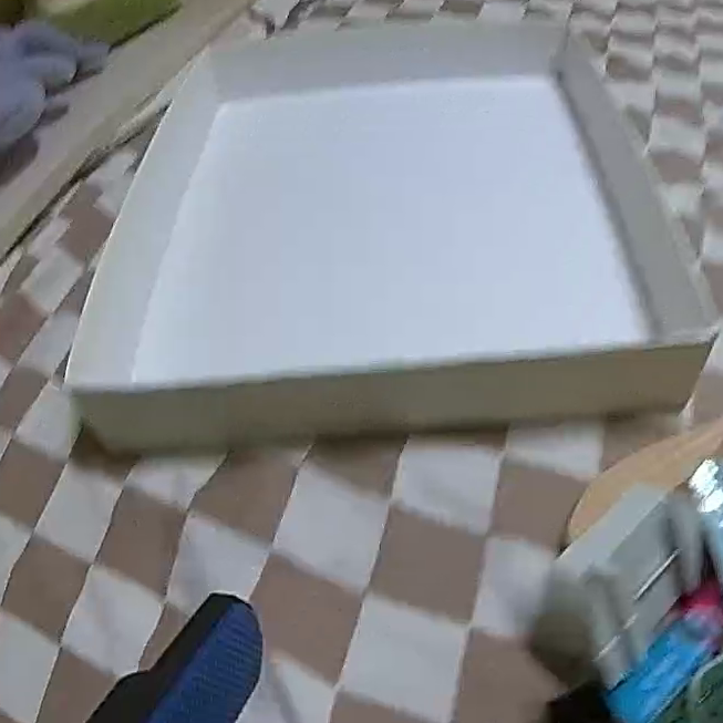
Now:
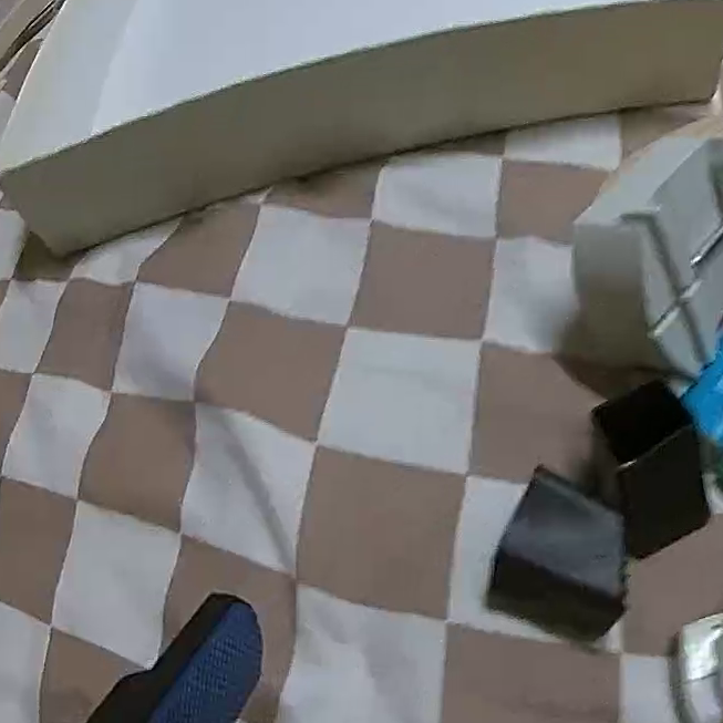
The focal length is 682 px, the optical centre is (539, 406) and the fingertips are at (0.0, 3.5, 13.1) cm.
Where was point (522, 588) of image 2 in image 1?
out of view
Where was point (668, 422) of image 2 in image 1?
[599, 714]
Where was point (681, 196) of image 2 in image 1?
[634, 548]
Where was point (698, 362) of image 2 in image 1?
[629, 668]
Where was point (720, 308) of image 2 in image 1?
[655, 617]
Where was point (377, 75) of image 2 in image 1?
[401, 381]
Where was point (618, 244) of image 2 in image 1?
[578, 596]
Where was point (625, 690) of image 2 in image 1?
out of view
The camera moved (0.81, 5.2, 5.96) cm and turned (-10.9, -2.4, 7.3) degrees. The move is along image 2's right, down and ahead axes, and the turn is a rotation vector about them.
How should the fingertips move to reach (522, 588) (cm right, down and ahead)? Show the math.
In image 1: out of view, so can't triangulate
Depth by eye ≈ 14.3 cm
Right of the camera = (x − centre x) × depth ÷ focal length = (522 − 539) × 14.3 ÷ 682 = -0.4 cm
Down from the camera = (y − centre y) × depth ÷ focal length = (588 − 406) × 14.3 ÷ 682 = 3.8 cm
Offset = (right, down, depth) − fingertips = (-0.4, 3.8, 14.3) − (0.0, 3.5, 13.1) = (-0.4, 0.3, 1.2) cm
If I closed now, would that point be between the fingertips? maybe
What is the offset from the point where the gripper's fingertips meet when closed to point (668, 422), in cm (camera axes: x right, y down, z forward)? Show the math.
In image 1: (599, 714)
Lens distortion: too large to triangulate
Depth by eye ≈ 15.8 cm
Right of the camera = (x − centre x) × depth ÷ focal length = (668 − 539) × 15.8 ÷ 682 = 3.0 cm
Down from the camera = (y − centre y) × depth ÷ focal length = (422 − 406) × 15.8 ÷ 682 = 0.4 cm
Offset = (right, down, depth) − fingertips = (3.0, 0.4, 15.8) − (0.0, 3.5, 13.1) = (3.0, -3.1, 2.7) cm
If I closed now, would that point be between the fingertips? no
